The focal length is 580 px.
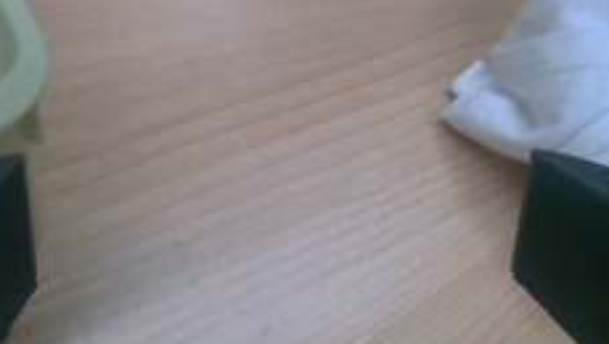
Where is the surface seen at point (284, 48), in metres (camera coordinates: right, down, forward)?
(-0.009, -0.054, 0.252)

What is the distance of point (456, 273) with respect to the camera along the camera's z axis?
213 millimetres

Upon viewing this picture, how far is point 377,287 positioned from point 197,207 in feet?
0.219

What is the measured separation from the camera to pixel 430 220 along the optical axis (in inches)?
8.75

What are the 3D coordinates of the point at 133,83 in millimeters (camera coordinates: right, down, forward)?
(-68, -35, 220)

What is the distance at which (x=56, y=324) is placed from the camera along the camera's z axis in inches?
6.50

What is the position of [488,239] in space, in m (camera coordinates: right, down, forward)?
(0.066, 0.024, 0.225)

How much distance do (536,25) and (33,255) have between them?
212mm

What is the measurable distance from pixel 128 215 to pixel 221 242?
0.033 m

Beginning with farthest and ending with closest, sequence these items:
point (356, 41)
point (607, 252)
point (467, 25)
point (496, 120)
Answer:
point (467, 25)
point (356, 41)
point (496, 120)
point (607, 252)

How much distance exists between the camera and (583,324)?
91 mm

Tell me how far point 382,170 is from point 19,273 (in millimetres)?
163

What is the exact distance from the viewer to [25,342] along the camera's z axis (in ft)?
0.524

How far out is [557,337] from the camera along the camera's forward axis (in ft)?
0.692

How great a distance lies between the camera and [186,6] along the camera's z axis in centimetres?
25.1

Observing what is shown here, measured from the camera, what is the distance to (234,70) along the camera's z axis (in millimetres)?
237

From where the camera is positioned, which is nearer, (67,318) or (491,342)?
(67,318)

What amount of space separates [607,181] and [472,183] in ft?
0.492

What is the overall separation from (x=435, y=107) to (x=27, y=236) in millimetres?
200

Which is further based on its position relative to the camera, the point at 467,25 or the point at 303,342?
the point at 467,25

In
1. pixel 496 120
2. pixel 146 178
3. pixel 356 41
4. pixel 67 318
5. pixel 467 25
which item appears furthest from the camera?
pixel 467 25

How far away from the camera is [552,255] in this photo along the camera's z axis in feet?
0.316

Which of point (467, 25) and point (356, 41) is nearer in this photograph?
point (356, 41)
